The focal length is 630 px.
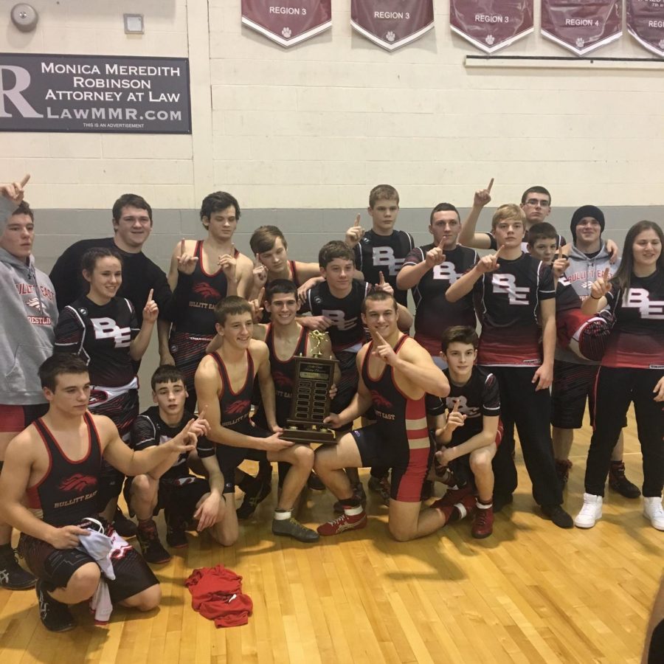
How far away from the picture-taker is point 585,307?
3.62m

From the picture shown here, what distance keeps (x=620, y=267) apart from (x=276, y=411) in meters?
2.18

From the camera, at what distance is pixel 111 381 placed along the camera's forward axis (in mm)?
3391

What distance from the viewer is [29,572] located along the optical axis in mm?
3197

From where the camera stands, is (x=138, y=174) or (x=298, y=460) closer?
(x=298, y=460)

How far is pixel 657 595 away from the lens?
1.05 metres

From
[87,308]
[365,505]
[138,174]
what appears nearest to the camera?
[87,308]

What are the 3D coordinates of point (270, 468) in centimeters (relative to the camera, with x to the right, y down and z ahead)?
(-39, 88, 405)

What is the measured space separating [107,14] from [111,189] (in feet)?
4.66

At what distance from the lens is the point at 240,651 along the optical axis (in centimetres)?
262

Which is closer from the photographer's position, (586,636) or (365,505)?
(586,636)

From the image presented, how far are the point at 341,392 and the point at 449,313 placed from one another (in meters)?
0.84

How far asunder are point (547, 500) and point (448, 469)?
619 millimetres

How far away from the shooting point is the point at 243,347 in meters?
3.50

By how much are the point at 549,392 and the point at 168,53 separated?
411 centimetres

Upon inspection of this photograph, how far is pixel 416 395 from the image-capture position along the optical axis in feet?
11.4

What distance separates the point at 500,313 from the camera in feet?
12.3

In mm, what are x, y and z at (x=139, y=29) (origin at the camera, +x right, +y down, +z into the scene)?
(-1609, -2526, 5277)

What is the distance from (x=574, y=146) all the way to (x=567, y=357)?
2804mm

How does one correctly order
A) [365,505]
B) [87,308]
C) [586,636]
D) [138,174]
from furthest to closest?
[138,174]
[365,505]
[87,308]
[586,636]

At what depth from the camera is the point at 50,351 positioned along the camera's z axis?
10.6ft

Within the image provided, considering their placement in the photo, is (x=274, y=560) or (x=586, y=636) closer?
(x=586, y=636)

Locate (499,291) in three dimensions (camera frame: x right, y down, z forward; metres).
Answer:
(0.99, -0.24, 3.73)
